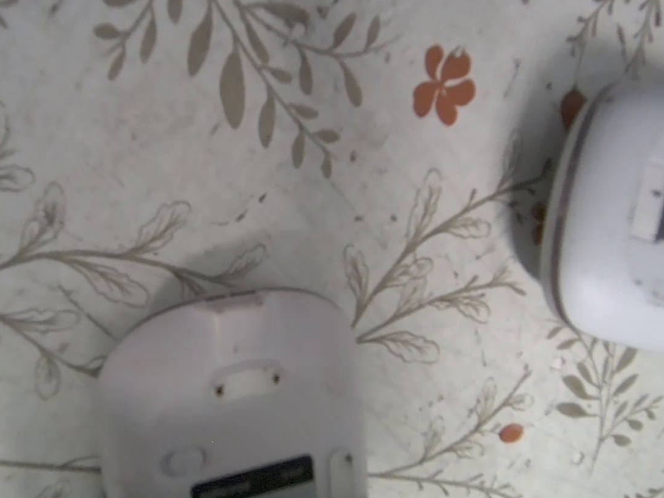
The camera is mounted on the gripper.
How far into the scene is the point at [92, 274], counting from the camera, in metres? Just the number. 0.077
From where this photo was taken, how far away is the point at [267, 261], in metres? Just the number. 0.093
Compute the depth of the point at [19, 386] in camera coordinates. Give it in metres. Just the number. 0.072
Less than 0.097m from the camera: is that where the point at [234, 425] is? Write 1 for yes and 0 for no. 1
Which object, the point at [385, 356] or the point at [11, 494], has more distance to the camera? point at [385, 356]
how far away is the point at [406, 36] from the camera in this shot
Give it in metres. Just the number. 0.103
